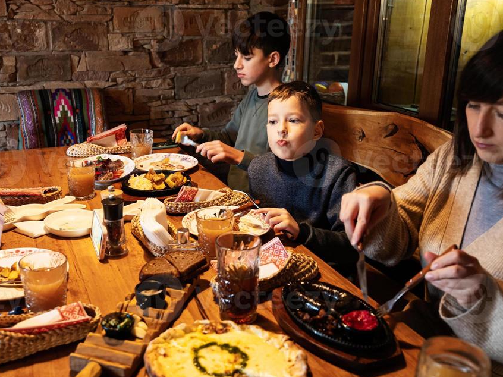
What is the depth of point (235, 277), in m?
1.184
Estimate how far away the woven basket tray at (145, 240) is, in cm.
160.4
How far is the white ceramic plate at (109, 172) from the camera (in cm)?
234.3
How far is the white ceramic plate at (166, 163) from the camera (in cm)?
244.5
